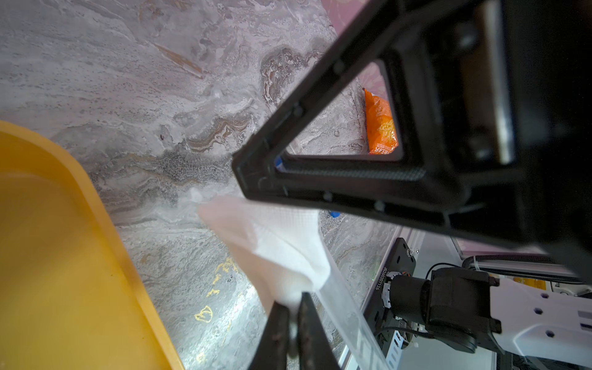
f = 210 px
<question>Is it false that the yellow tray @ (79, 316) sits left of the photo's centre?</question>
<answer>no</answer>
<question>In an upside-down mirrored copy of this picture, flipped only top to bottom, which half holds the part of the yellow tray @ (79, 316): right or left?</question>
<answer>left</answer>
